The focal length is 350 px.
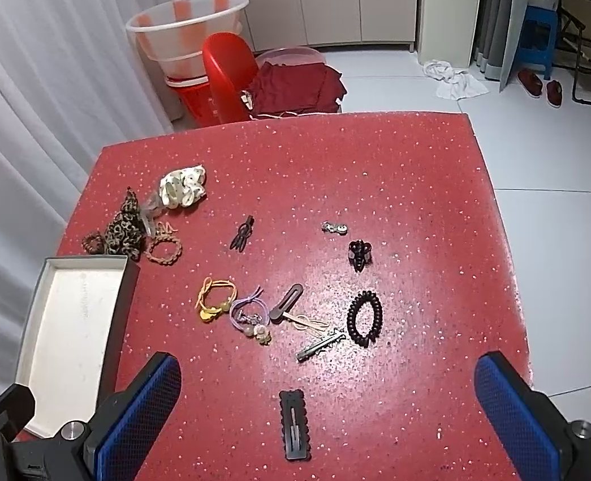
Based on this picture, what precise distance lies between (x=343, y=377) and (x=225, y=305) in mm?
170

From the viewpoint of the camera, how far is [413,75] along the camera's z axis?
1.544m

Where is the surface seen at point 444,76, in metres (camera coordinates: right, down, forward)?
(0.722, -0.828, 1.477)

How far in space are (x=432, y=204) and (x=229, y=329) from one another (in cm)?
32.3

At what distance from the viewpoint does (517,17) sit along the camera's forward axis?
105.6cm

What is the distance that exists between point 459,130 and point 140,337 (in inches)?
23.73

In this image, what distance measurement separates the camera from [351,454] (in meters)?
0.318

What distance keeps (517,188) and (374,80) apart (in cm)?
86.3

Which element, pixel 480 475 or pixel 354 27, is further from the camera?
pixel 354 27

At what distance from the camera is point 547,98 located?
1338 mm

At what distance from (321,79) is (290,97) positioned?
131 millimetres

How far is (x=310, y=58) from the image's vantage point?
4.996 ft

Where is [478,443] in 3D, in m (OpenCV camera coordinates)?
(0.196, 0.222, 0.293)

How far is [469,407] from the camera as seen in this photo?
0.318 metres

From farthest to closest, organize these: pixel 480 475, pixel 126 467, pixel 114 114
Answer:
pixel 114 114
pixel 480 475
pixel 126 467

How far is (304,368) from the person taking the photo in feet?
1.242

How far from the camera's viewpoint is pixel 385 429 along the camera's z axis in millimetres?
327

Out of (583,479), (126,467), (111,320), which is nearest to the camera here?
(583,479)

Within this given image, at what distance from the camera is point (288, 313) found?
0.417m

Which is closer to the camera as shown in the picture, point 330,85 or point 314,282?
point 314,282

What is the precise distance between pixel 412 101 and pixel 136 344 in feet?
4.850

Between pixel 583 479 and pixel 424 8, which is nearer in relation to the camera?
pixel 583 479

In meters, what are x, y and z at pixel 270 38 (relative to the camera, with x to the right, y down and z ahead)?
(-0.154, -1.086, 1.646)
